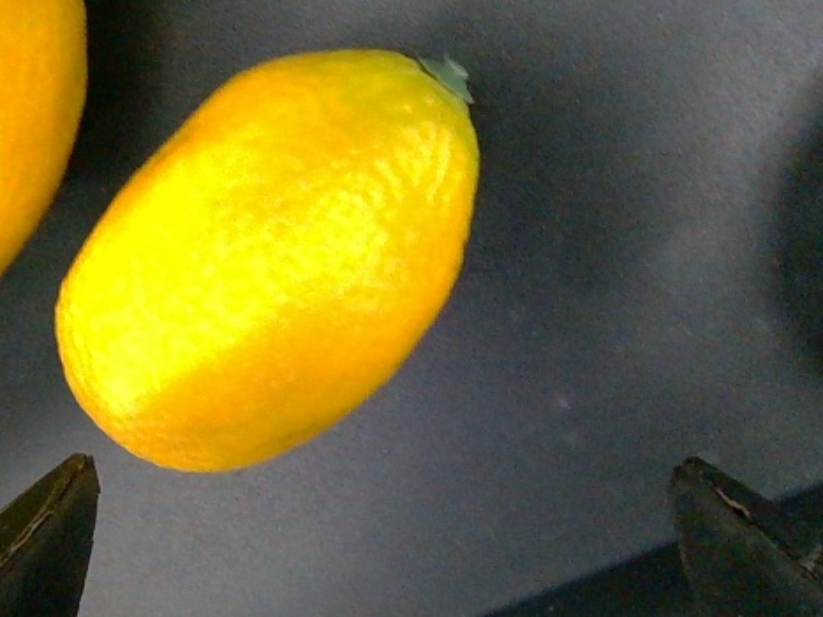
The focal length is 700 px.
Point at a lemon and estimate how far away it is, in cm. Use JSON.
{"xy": [268, 268], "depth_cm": 9.1}
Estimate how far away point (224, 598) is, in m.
0.187
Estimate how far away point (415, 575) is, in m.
0.172
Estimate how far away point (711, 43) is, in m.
0.115
